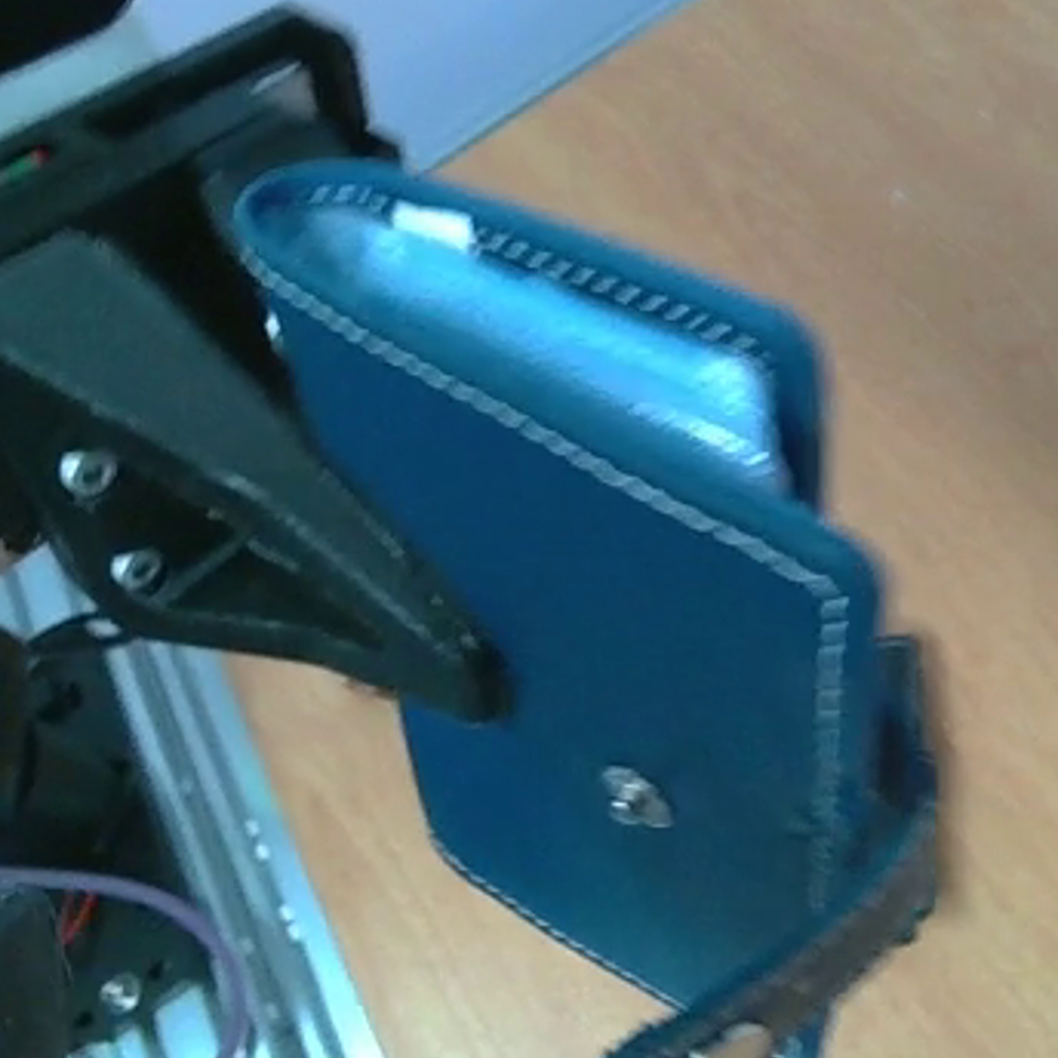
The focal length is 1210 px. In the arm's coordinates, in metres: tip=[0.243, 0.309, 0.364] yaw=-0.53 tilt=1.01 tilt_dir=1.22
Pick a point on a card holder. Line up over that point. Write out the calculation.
Card holder: pixel (699, 791)
Going straight down, the gripper lands at: (690, 1010)
Offset right in the picture ≈ 0.002 m
Offset up in the picture ≈ 0.022 m
Picture right, in the arm's axes = (cos(yaw), sin(yaw)) = (cos(-0.53), sin(-0.53)) = (0.863, -0.506)
Picture up, in the arm's axes = (-sin(yaw), cos(yaw)) = (0.506, 0.863)
Move = offset right × picture right + offset up × picture up = 0.002 × (0.863, -0.506) + 0.022 × (0.506, 0.863) = (0.013, 0.018) m
Target = tip + move = (0.243, 0.309) + (0.013, 0.018) = (0.256, 0.327) m
Length of the move = √(0.013² + 0.018²) = 0.022 m
Already lined up (within 0.02 m)? 0.022 ≥ 0.02, so no
